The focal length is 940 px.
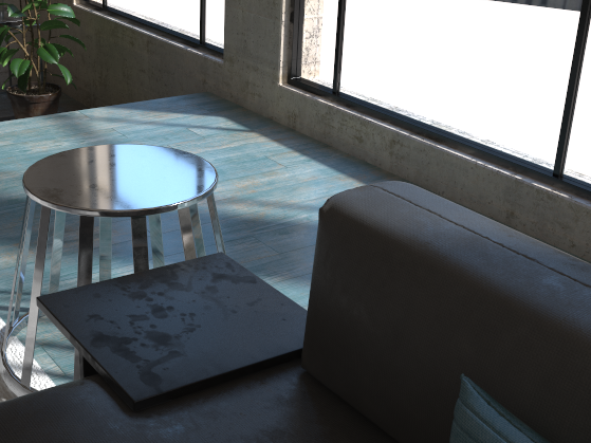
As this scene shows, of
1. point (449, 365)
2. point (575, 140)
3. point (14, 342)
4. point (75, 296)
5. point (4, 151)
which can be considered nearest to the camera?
point (449, 365)

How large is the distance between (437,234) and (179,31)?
12.5 ft

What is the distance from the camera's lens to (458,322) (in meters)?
1.27

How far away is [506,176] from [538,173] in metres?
0.10

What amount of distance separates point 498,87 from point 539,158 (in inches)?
11.2

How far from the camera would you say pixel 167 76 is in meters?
4.99

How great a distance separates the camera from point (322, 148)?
3913 mm

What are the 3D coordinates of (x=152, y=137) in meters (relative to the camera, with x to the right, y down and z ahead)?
(-0.61, -0.35, 3.95)

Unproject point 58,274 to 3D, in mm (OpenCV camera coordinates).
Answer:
(-630, 141, 2451)

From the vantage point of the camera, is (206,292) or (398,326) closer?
(398,326)

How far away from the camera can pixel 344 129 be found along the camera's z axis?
3856 millimetres

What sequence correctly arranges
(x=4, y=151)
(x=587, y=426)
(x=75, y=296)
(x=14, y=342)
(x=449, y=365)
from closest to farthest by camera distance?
(x=587, y=426) → (x=449, y=365) → (x=75, y=296) → (x=14, y=342) → (x=4, y=151)

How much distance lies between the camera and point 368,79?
3.79 metres

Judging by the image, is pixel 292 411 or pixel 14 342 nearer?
pixel 292 411

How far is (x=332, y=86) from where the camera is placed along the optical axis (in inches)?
157

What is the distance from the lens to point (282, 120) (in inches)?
165

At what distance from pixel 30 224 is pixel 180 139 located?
1759 millimetres

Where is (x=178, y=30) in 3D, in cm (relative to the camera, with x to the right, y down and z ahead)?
(-62, -101, 495)

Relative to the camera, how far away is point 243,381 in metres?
1.57

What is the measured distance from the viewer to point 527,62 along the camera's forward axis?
3.14 m

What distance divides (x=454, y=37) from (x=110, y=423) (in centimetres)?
234

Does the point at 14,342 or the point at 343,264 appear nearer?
the point at 343,264

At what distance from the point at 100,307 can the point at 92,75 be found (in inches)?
169
